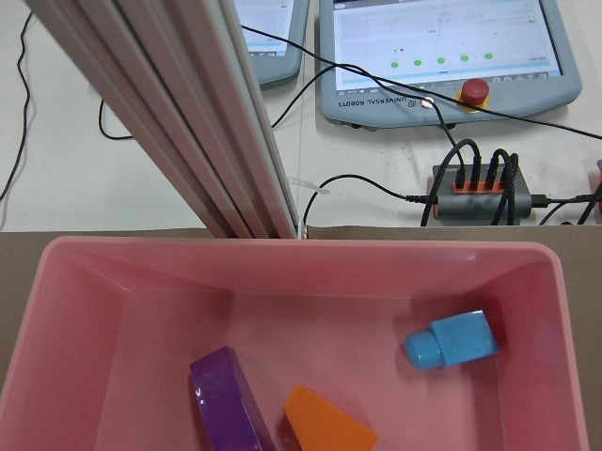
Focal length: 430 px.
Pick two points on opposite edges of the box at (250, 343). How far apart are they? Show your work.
Real size ≈ 32.1 cm
Edge pixels: (16, 343), (573, 343)
Size in pixels = 573 - 16 = 557 px
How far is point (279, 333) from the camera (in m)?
0.349
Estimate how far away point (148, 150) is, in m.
0.223
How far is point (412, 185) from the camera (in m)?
0.508
